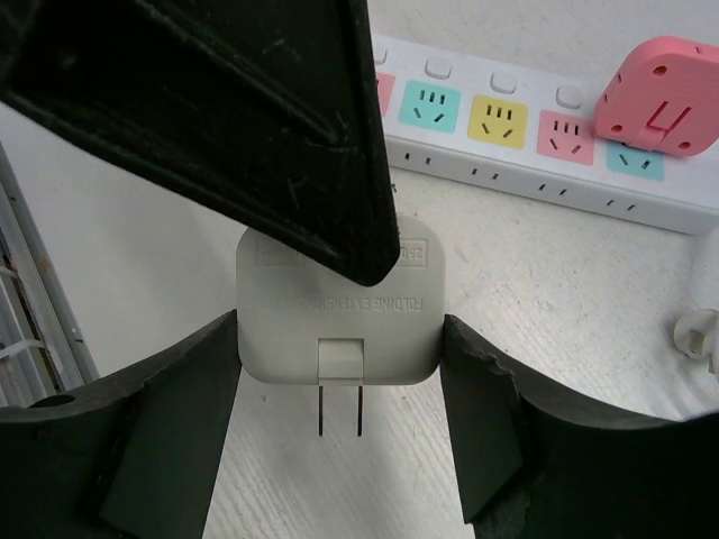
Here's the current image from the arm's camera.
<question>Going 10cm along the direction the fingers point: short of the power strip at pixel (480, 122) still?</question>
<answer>Yes</answer>
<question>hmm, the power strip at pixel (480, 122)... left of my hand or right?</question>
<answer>Right</answer>
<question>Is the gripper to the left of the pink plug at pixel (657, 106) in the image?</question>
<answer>Yes</answer>
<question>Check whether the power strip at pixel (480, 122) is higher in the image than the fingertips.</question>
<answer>Yes</answer>
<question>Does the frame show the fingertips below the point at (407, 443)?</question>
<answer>No</answer>
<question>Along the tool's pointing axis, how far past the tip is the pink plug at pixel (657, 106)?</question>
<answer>About 5.4in</answer>
